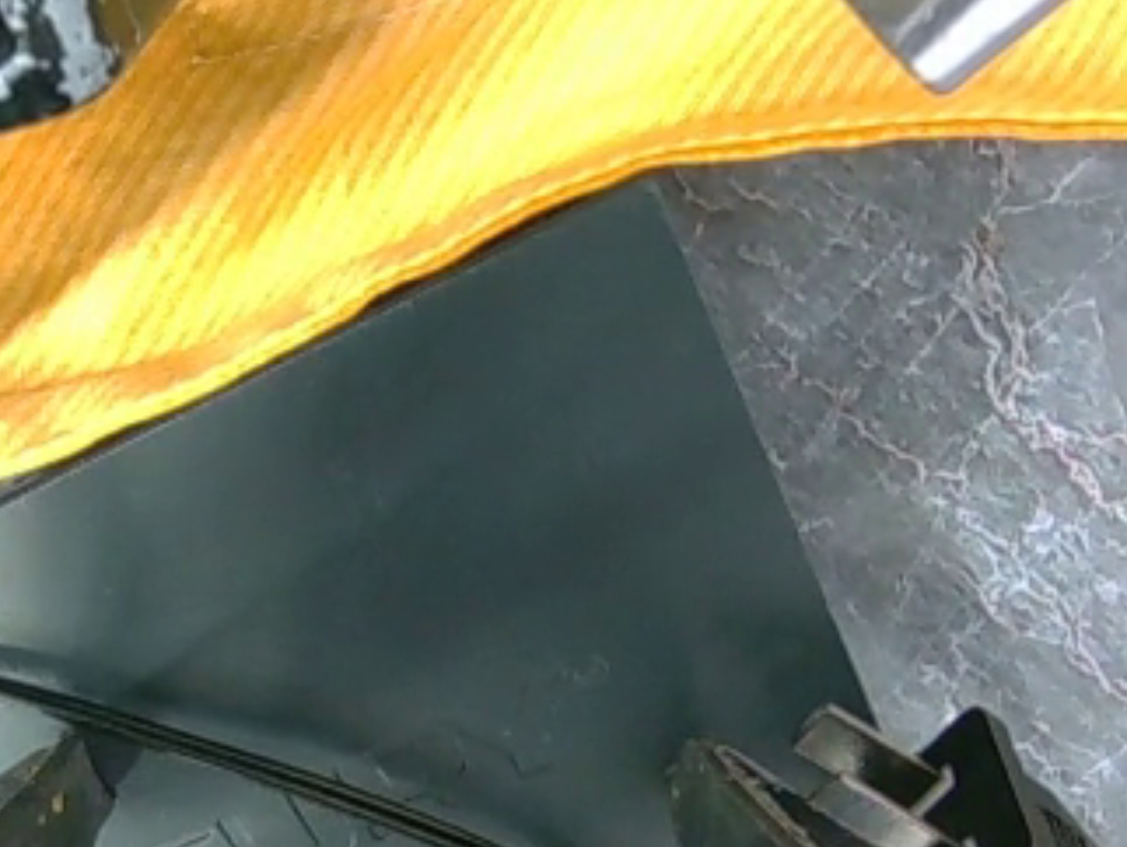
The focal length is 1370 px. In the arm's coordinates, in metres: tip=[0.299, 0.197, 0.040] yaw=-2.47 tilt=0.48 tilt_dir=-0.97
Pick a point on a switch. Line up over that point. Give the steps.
Switch: pixel (372, 624)
Where the gripper would land: (380, 761)
Error right in the picture: about -0.001 m
Error up in the picture: about 0.017 m
Picture right, in the arm's axes = (cos(yaw), sin(yaw)) = (cos(-2.47), sin(-2.47)) = (-0.783, -0.622)
Picture up, in the arm's axes = (-sin(yaw), cos(yaw)) = (0.622, -0.783)
Move = error right * picture right + error up * picture up = -0.001 * (-0.783, -0.622) + 0.017 * (0.622, -0.783) = (0.011, -0.013) m
Goal = tip + move = (0.299, 0.197) + (0.011, -0.013) = (0.310, 0.184) m
Length of the move = sqrt(0.011^2 + (-0.013)^2) = 0.017 m
Lined up before the move (within 0.02 m)? 0.017 < 0.02, so yes
